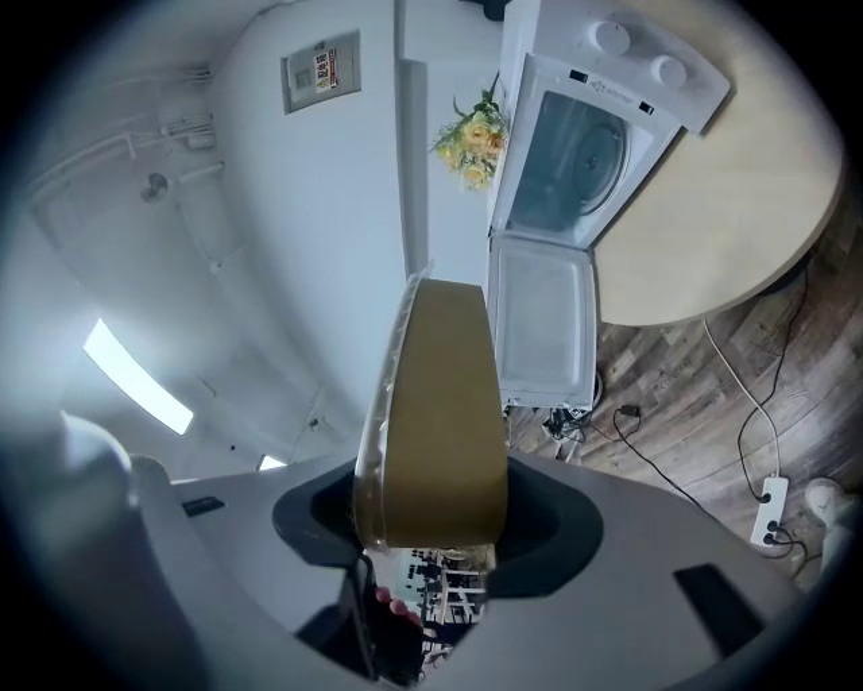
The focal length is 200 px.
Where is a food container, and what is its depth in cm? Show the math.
Location: (433, 404)
Edge pixels: (370, 411), (500, 411)
Apparent span = 500 - 370 = 130 px
Actual span ~ 6.2 cm
Depth = focal length * actual span / apparent span = 200 * 6.2 / 130 = 9.5 cm
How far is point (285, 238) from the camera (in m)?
1.379
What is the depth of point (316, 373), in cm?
285.0
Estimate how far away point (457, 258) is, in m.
1.534
